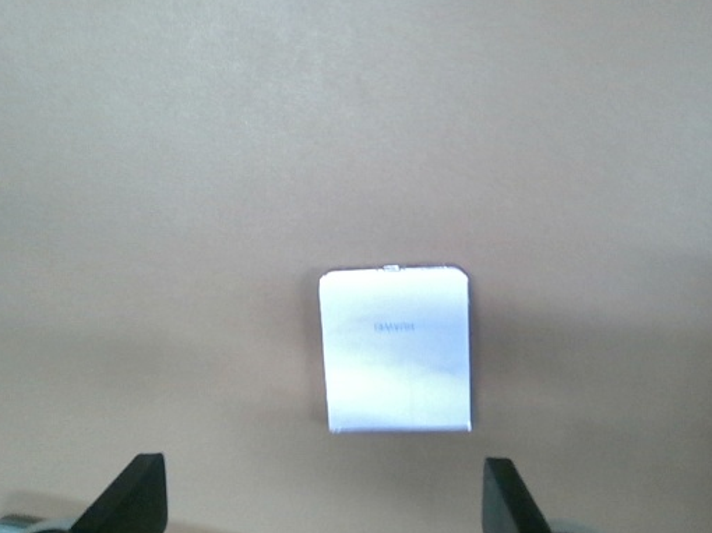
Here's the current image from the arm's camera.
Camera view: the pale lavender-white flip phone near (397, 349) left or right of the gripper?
right
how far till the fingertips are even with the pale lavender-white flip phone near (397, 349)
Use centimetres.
10.8 cm
